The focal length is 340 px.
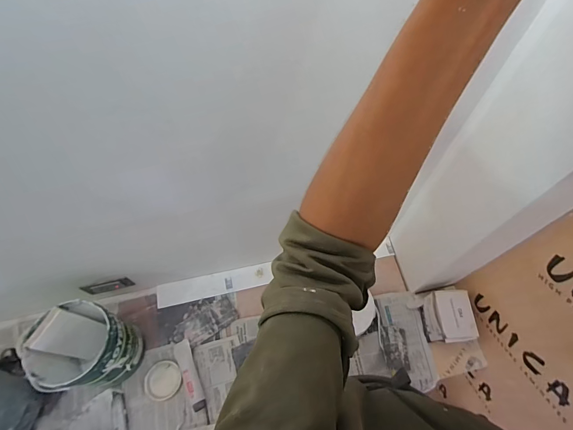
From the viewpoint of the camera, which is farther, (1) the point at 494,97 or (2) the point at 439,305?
(2) the point at 439,305

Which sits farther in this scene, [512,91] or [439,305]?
[439,305]

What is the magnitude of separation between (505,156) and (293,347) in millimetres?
494

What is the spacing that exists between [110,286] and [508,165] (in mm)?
942

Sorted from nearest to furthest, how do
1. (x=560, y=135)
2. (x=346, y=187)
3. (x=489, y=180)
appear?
(x=346, y=187)
(x=560, y=135)
(x=489, y=180)

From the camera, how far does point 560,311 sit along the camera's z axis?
81.9 centimetres

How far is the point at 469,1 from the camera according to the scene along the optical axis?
0.503 feet

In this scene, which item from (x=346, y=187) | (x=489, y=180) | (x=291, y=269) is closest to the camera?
(x=346, y=187)

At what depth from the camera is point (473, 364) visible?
91.5cm

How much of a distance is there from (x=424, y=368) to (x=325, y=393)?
0.833 m

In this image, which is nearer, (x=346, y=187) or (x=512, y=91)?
(x=346, y=187)

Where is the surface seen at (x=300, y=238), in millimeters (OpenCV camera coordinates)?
(12, 18, 261)

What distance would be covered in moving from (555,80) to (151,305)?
999 millimetres

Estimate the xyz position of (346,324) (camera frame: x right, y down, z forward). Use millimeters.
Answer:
(46, 84, 255)

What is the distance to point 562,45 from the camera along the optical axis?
1.303 ft

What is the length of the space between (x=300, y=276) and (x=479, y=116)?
486mm

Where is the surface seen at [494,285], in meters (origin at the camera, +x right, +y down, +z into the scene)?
(0.586, 0.198, 0.914)

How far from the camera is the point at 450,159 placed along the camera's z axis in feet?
2.193

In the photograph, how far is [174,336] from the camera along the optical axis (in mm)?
916

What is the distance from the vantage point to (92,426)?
0.835 metres

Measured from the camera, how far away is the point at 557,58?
407 millimetres

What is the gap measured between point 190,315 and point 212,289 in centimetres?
9.2

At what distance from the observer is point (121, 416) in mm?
831
